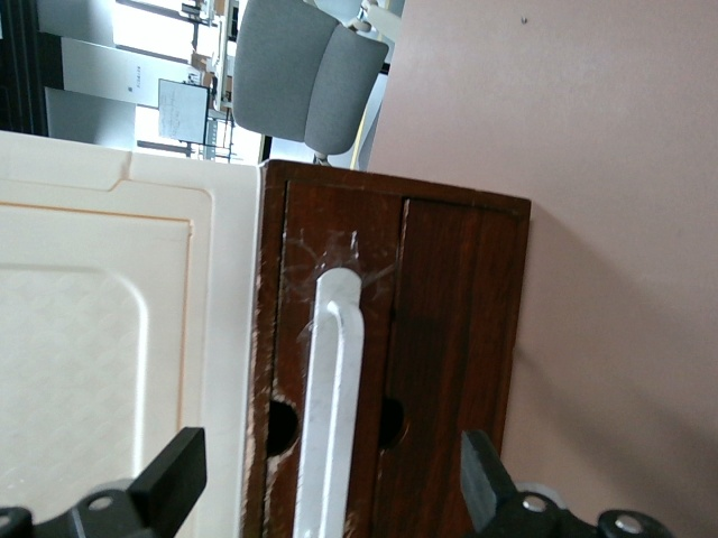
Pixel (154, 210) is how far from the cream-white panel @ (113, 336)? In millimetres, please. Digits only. 77
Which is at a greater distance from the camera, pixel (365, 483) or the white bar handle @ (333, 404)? pixel (365, 483)
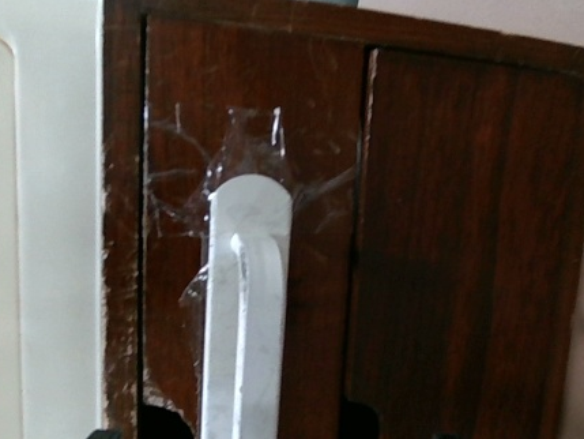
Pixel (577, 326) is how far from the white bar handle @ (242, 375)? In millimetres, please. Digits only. 170
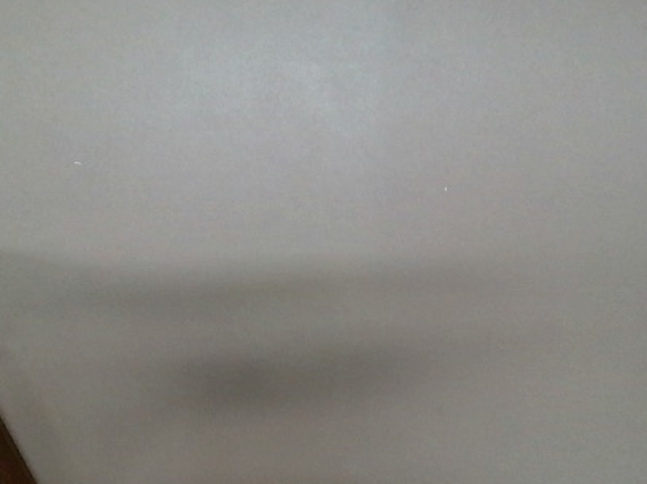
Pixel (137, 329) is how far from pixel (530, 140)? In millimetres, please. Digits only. 400
